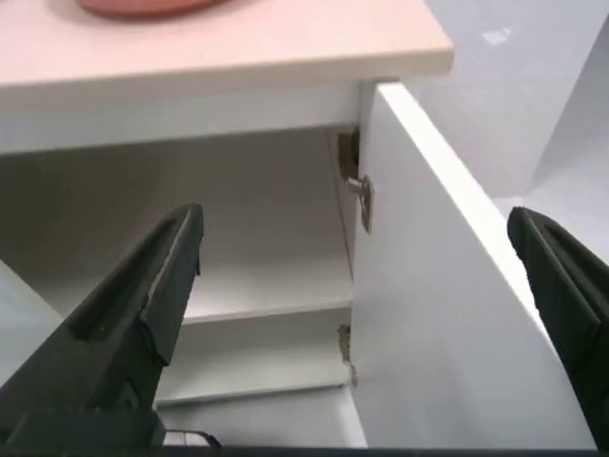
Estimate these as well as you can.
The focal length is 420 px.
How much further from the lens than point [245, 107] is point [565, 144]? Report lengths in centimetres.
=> By about 104.1 cm.
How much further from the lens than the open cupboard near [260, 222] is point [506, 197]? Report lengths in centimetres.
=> By about 60.9 cm.
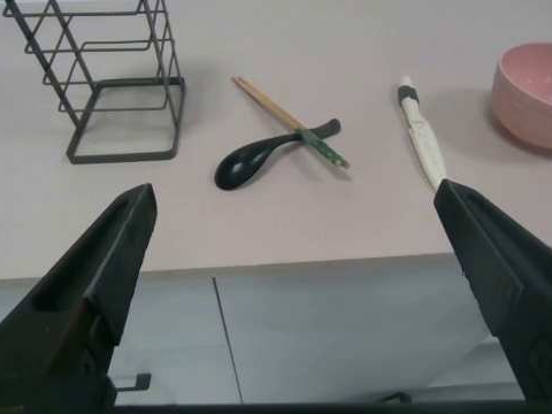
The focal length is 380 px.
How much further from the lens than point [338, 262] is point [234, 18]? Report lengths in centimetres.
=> By about 31.1 cm.
